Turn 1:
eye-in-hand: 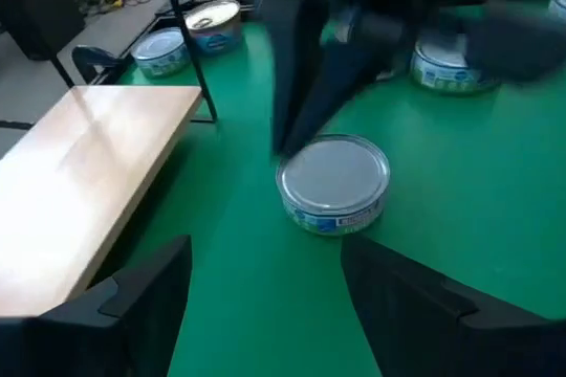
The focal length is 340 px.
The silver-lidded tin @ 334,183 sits 0.129 m from the gripper's fingertips.
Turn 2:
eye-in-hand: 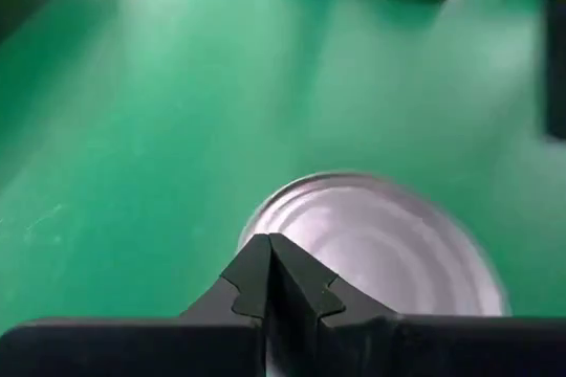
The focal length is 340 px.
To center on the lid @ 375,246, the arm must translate right.
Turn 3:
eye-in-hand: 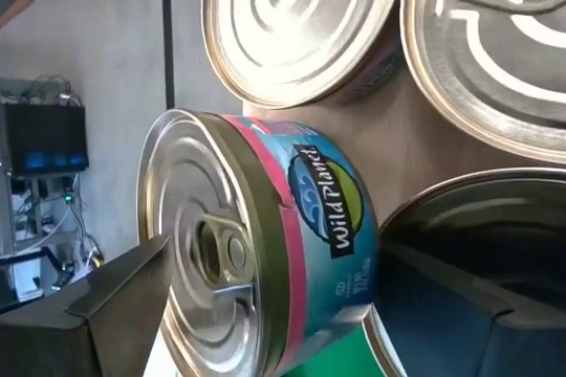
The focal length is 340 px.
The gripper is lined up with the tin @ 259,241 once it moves 0.005 m left and 0.014 m up.
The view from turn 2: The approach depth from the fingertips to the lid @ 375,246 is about 0.015 m.
